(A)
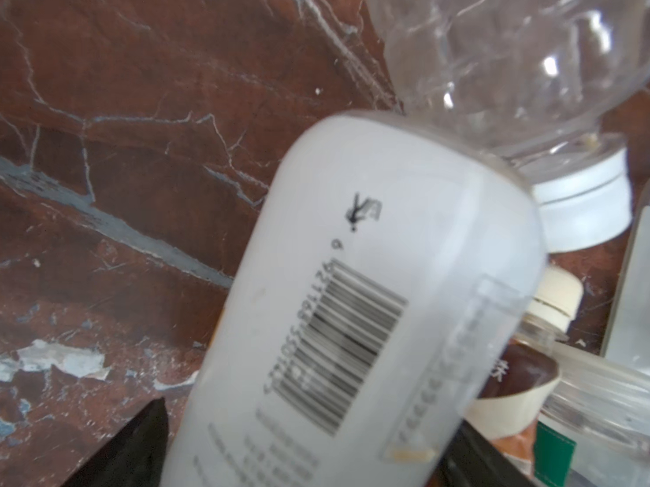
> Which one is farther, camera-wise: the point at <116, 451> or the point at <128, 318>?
the point at <128, 318>
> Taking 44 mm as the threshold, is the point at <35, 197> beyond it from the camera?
yep
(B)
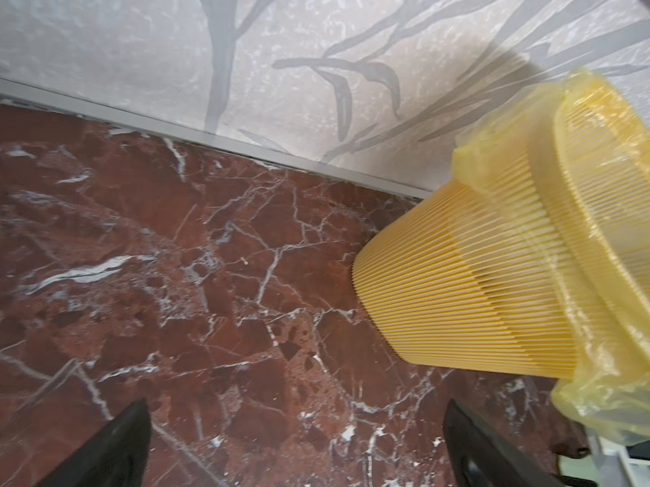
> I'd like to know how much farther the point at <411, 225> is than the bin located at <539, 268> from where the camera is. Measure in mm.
about 125 mm
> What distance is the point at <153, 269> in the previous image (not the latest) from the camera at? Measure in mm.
about 106 mm
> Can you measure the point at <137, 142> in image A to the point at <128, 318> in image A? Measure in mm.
about 62 mm
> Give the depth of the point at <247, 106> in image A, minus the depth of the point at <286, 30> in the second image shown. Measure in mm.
-234 mm
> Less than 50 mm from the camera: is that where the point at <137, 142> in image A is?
nope
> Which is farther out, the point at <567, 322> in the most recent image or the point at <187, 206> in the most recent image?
the point at <187, 206> in the most recent image
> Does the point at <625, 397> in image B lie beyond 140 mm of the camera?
yep
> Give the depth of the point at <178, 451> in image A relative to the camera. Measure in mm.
about 68 mm
